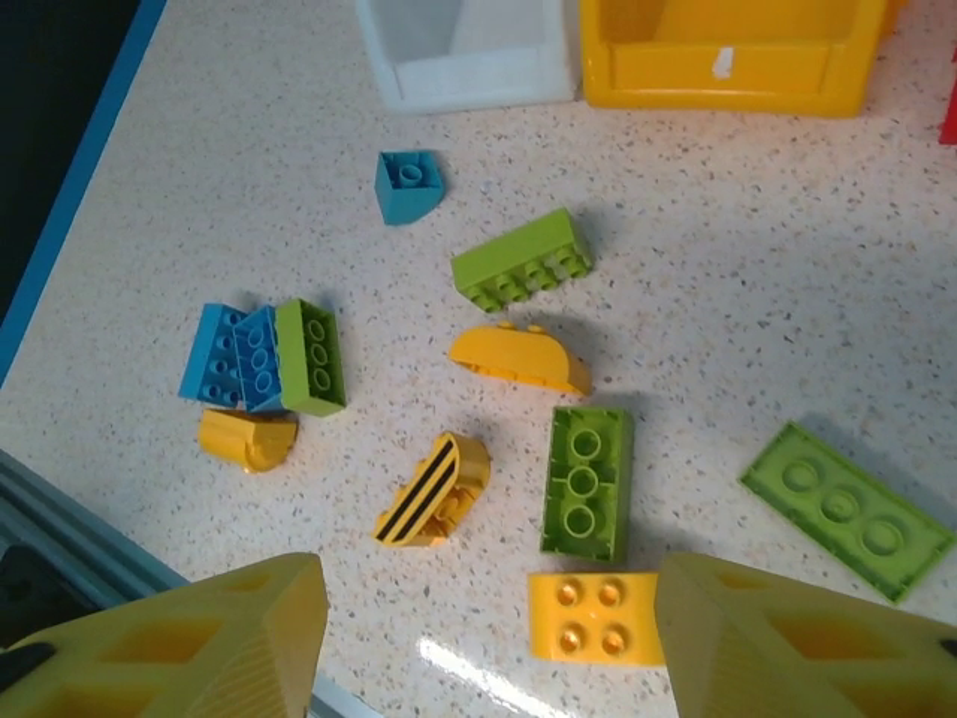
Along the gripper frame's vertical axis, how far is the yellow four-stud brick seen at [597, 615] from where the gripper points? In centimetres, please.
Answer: down 10.5
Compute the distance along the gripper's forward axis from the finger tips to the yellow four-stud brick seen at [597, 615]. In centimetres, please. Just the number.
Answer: 8.3
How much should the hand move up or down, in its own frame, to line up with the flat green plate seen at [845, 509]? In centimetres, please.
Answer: down 6.9
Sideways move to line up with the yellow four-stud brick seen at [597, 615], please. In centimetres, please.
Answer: right 4.1
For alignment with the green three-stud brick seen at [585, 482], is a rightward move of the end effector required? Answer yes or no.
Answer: yes
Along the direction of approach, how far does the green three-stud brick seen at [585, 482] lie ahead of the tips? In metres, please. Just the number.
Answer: 0.135
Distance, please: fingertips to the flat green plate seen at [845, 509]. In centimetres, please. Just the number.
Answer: 17.8
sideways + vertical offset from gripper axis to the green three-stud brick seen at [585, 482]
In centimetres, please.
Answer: right 4.3 and down 8.4
